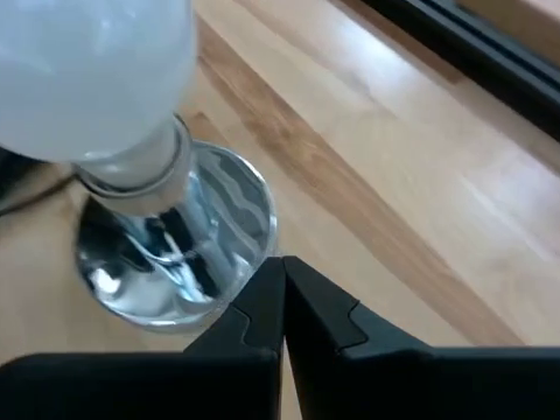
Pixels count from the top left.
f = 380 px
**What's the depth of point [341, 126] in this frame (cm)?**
22.9 cm.

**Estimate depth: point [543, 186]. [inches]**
8.3 in.

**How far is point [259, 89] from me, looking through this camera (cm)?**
24.3 cm.

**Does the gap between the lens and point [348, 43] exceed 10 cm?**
Yes.

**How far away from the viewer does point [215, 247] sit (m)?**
0.172 m.

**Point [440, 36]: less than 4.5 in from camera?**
No.

